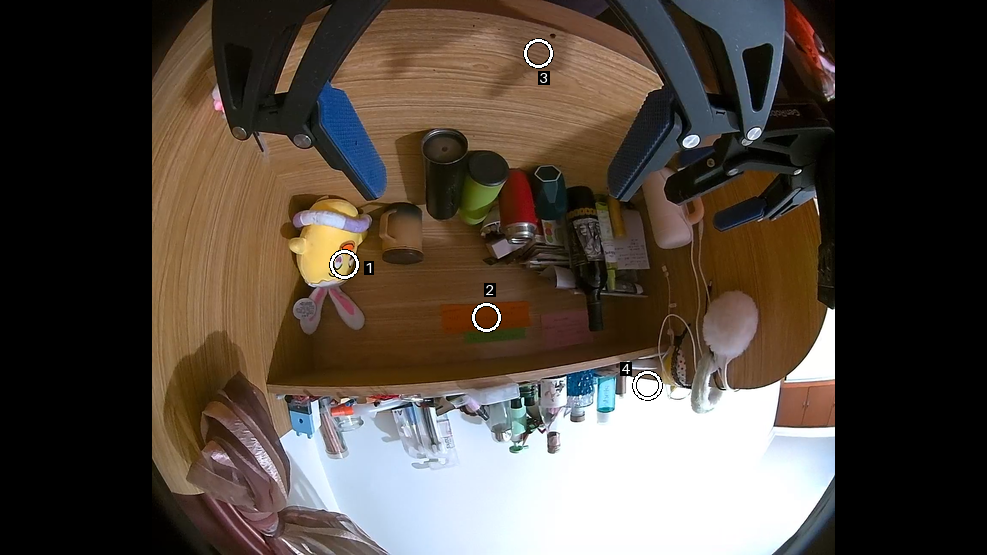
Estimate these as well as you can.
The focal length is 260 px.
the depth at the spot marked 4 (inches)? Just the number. 27.9
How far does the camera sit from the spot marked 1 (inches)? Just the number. 18.1
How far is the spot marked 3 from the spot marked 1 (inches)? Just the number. 18.9
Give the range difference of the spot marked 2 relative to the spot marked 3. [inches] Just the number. 16.1
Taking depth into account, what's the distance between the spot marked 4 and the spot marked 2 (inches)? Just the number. 23.2
